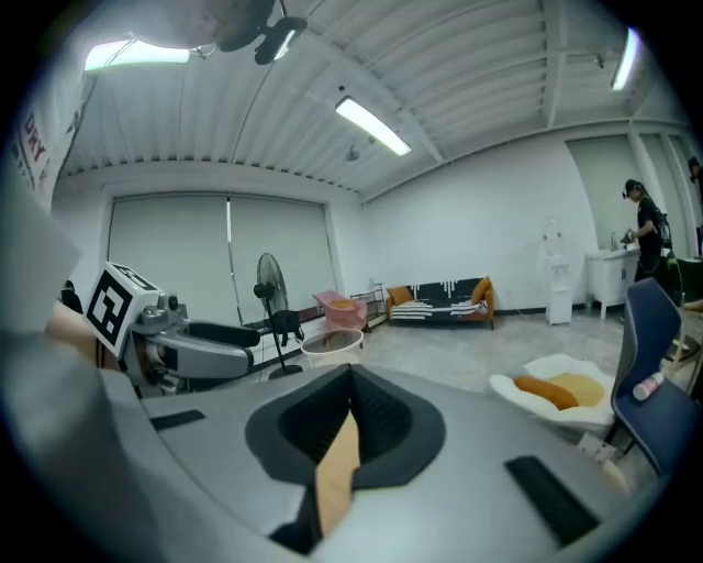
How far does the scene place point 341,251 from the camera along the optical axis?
3.17m

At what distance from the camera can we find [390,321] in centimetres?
324.6

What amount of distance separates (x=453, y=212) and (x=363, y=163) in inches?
70.81

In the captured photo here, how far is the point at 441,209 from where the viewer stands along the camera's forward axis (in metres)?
2.68

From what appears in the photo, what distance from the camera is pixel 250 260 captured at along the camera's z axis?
2243mm

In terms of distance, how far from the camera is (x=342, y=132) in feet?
5.83

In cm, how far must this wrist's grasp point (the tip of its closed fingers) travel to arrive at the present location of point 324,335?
173.3

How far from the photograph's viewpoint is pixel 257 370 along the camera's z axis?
6.202ft

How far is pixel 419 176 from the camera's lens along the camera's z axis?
2821 millimetres

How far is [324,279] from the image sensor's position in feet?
10.24

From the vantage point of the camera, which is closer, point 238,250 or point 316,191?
point 238,250

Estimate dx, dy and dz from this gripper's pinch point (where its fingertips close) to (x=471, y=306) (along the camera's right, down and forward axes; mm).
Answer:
(1595, 291, 1857)

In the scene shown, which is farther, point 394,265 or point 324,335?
point 394,265

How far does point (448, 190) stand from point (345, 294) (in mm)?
2710

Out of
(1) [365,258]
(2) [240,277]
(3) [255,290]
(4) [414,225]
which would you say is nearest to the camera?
(3) [255,290]

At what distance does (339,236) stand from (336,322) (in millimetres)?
1674

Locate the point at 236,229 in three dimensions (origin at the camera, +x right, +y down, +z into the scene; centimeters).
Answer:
(-175.3, -76.8, 210.8)

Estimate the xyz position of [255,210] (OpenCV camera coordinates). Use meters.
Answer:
(-1.588, -1.126, 2.312)

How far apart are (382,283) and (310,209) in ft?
7.04

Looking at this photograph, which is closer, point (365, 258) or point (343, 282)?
point (343, 282)

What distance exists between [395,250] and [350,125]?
237.8cm

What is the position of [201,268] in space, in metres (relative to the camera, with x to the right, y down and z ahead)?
(-2.054, -0.161, 1.759)

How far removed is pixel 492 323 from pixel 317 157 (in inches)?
138.77

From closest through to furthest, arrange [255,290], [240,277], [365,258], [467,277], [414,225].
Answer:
[255,290] < [240,277] < [467,277] < [414,225] < [365,258]

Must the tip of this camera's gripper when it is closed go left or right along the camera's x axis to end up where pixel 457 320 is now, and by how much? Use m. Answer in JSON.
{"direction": "right", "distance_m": 1.473}

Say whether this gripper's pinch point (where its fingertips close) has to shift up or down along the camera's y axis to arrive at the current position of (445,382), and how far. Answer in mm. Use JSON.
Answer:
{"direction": "down", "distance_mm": 829}

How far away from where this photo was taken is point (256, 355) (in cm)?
192.4
